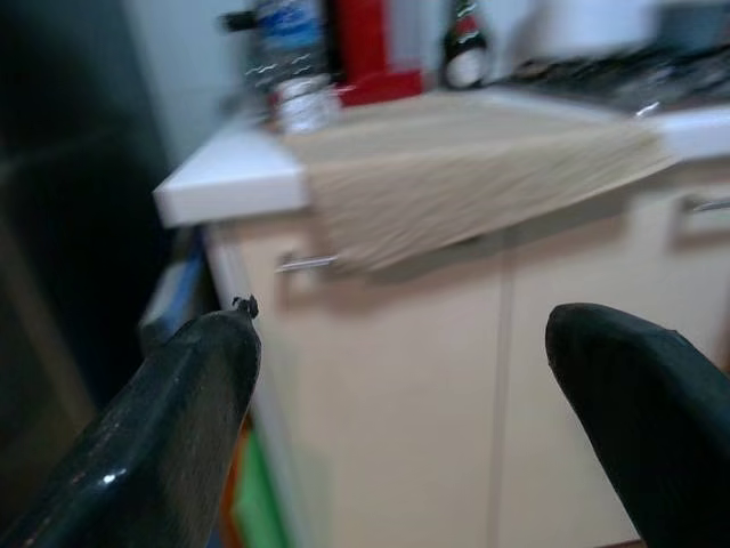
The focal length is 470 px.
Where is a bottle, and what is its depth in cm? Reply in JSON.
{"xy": [468, 63], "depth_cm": 80.7}
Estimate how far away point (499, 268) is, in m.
0.49
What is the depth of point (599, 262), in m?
0.51
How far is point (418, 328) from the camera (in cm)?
51.2
